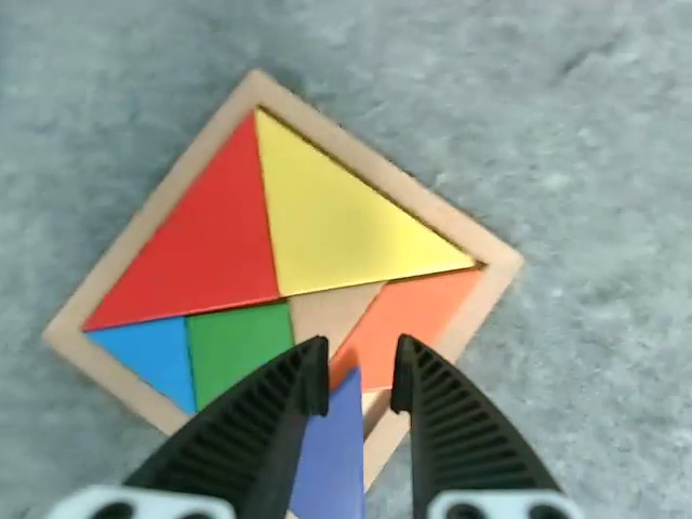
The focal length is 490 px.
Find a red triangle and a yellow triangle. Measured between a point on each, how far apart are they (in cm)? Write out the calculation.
Red triangle: pixel (208, 260), depth ≈ 17.2 cm
Yellow triangle: pixel (340, 235), depth ≈ 17.5 cm
Difference in the image plane ≈ 4.7 cm
Depth difference = 17.5 - 17.2 = 0.3 cm
Straight-line distance = √(difference in the image plane² + depth difference²) = √(4.7² + 0.3²) = 4.7 cm
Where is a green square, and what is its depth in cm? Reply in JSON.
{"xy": [231, 341], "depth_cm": 17.1}
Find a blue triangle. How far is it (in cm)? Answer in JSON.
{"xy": [152, 348], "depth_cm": 17.1}
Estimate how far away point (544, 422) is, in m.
0.175
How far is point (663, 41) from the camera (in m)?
0.190
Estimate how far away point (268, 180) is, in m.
0.176
